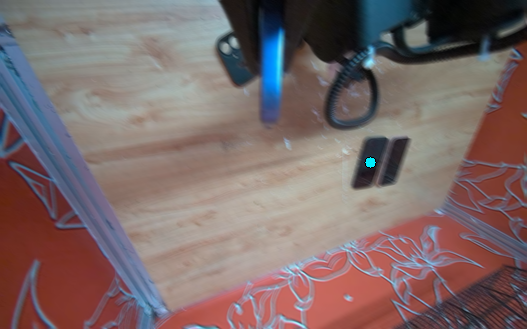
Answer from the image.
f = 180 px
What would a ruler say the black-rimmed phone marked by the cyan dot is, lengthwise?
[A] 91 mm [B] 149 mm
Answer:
B
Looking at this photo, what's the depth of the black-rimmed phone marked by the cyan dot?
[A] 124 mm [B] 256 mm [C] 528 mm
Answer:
C
